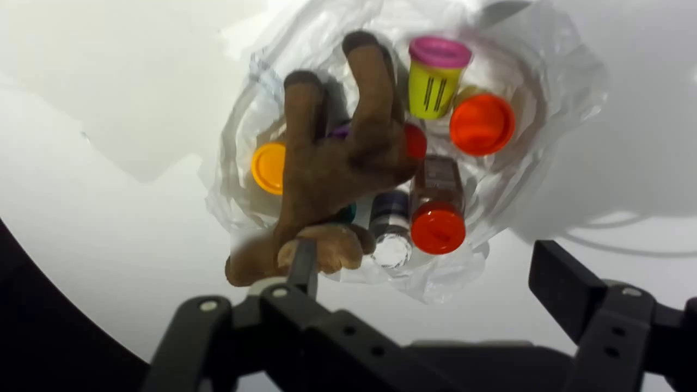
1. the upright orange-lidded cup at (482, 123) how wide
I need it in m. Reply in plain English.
0.053 m or so.
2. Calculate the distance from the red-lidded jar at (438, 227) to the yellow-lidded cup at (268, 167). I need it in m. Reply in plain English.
That's roughly 0.166 m.
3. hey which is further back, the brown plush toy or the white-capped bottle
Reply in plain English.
The farther one is the white-capped bottle.
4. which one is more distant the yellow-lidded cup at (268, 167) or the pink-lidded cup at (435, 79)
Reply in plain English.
The yellow-lidded cup is farther.
